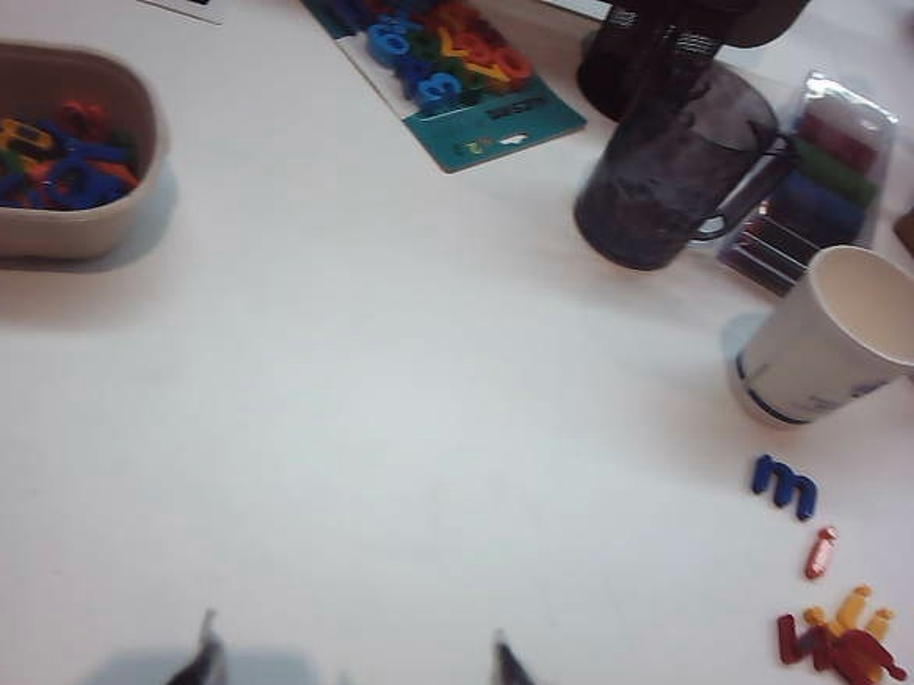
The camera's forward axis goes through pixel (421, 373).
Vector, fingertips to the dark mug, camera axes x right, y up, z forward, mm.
(142, 151, 281)

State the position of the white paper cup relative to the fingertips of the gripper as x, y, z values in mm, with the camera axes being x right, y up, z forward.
(203, 53, 240)

